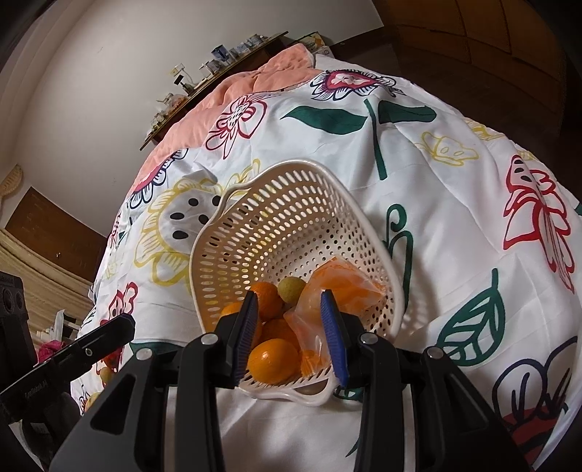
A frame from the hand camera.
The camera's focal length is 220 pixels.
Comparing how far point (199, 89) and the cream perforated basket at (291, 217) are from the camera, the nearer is the cream perforated basket at (291, 217).
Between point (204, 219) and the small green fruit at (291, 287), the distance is 17.6 cm.
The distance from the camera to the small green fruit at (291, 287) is 19.7 cm.
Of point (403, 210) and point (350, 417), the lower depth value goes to point (350, 417).
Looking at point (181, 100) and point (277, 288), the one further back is point (181, 100).
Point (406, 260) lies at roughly 15.4 cm from the camera.
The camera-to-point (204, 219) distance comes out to 30.2 cm.
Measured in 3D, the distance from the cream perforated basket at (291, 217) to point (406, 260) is 11.6 cm.
